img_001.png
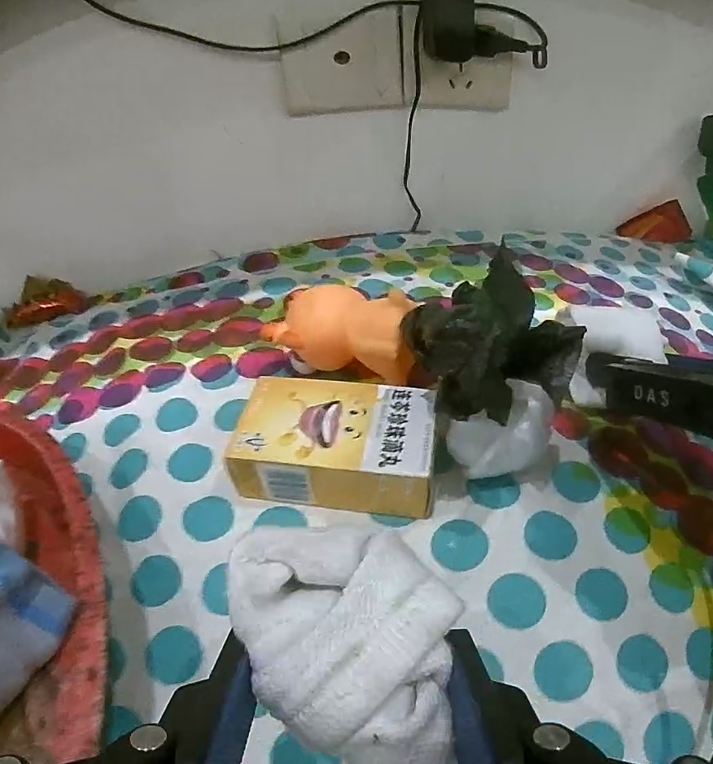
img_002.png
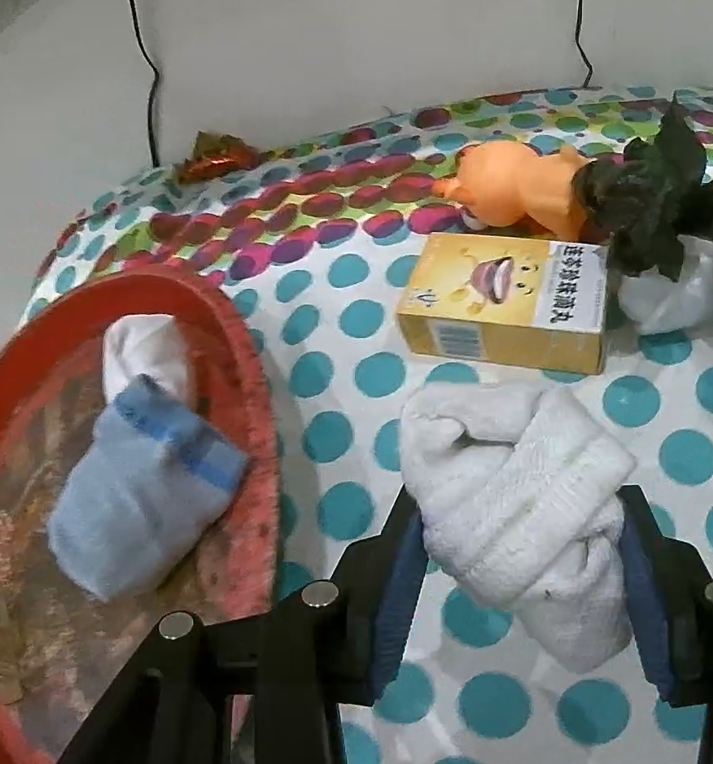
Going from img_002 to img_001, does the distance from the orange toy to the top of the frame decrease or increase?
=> increase
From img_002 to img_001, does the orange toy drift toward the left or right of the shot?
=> left
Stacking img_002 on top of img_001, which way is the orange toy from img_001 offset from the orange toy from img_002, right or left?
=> left
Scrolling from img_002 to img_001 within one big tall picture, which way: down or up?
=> up
